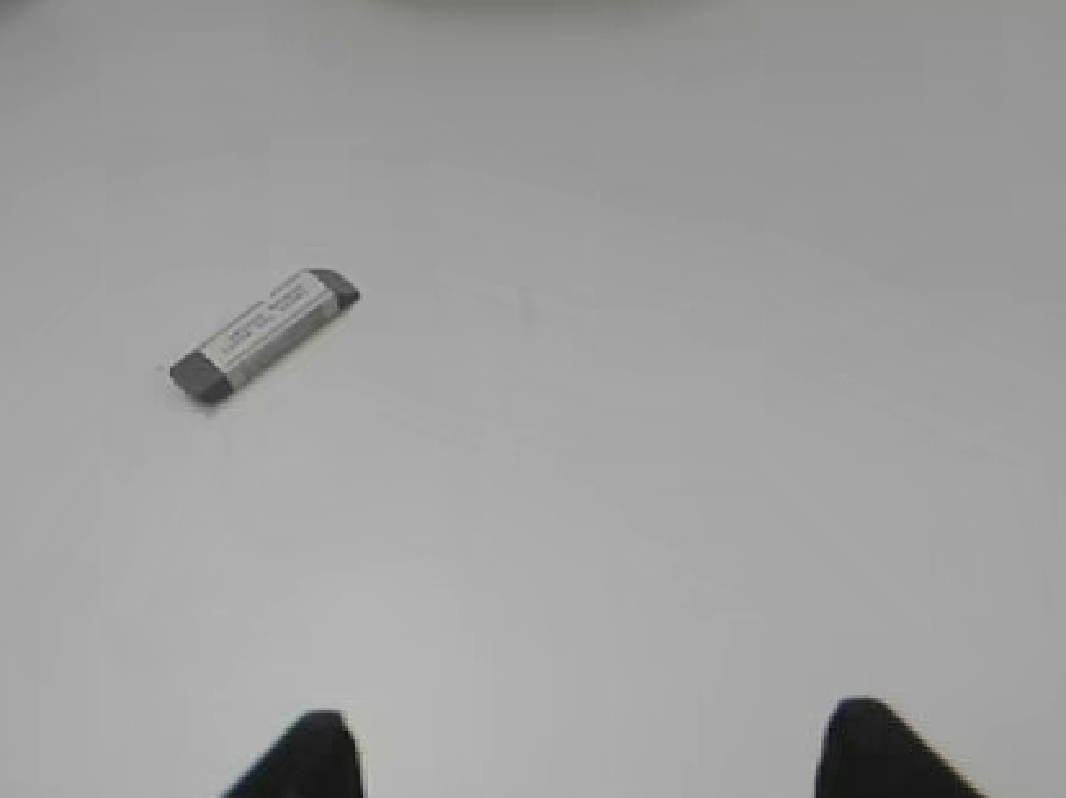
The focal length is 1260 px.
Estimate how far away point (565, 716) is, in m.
0.35
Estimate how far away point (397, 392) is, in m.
0.40
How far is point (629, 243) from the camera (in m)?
0.42
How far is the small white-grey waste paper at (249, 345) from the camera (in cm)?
40.5
